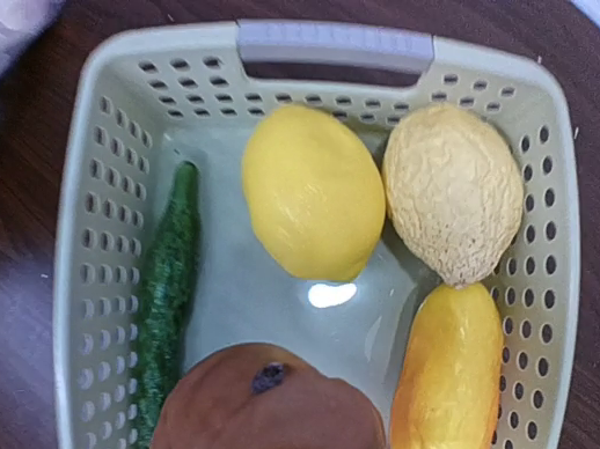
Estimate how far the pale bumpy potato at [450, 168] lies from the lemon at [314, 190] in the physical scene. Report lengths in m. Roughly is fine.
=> The lemon at [314, 190] and the pale bumpy potato at [450, 168] are 0.06 m apart.
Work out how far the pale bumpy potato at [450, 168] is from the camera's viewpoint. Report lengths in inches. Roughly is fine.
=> The pale bumpy potato at [450, 168] appears at a camera distance of 6 in.
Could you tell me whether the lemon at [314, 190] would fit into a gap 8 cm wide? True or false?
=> True.
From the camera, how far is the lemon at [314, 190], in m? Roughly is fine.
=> The lemon at [314, 190] appears at a camera distance of 0.16 m.
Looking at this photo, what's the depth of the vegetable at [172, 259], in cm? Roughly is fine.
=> The depth of the vegetable at [172, 259] is 19 cm.
